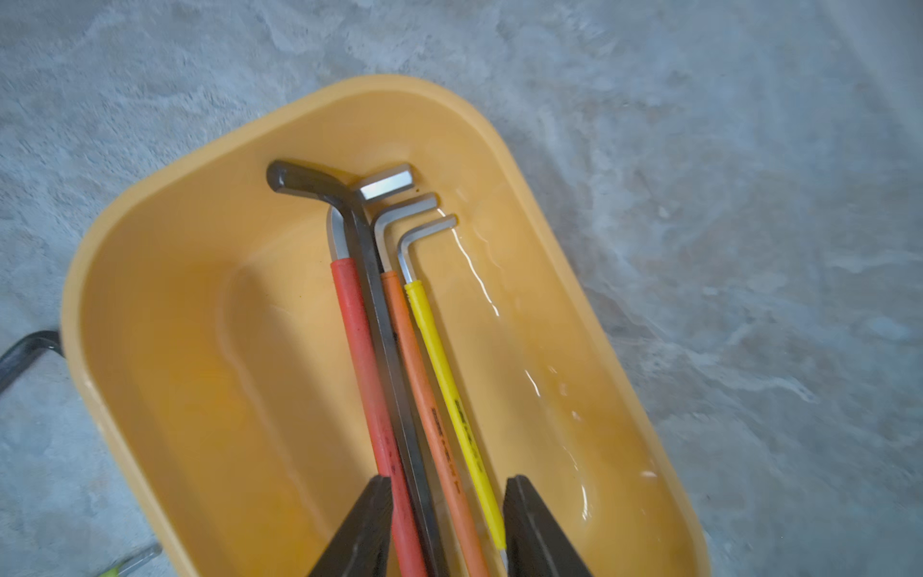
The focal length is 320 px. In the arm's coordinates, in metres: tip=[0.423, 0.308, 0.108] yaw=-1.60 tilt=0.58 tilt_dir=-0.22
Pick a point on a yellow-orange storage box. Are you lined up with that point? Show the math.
Yellow-orange storage box: at (149, 200)
Spot straight below the gripper: (434, 420)
Gap right in the image ≈ -0.102 m
Gap up in the image ≈ 0.084 m
Image right, in the arm's axes = (cos(yaw), sin(yaw)) = (cos(-1.60), sin(-1.60)) = (-0.029, -1.000)
Image up, in the arm's axes = (-sin(yaw), cos(yaw)) = (1.000, -0.029)
Move = gap right * image right + gap up * image up = -0.102 * (-0.029, -1.000) + 0.084 * (1.000, -0.029) = (0.087, 0.100) m
Target = tip + move = (0.423, 0.308) + (0.087, 0.100) = (0.510, 0.408) m
Distance to move = sqrt(0.087^2 + 0.100^2) = 0.133 m
Lined up (within 0.02 m)? 0.133 >= 0.02, so no
